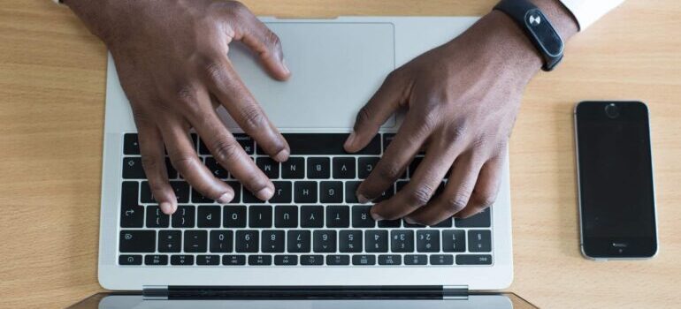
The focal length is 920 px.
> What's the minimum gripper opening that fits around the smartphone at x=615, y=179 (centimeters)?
5.5 centimeters
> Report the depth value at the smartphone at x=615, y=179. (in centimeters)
69.6 centimeters
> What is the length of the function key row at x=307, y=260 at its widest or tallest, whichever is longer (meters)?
0.276 meters
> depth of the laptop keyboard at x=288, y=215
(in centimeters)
68.6 centimeters
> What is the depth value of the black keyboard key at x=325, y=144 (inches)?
27.3 inches
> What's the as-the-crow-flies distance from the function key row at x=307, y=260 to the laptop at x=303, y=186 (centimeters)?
5.5 centimeters
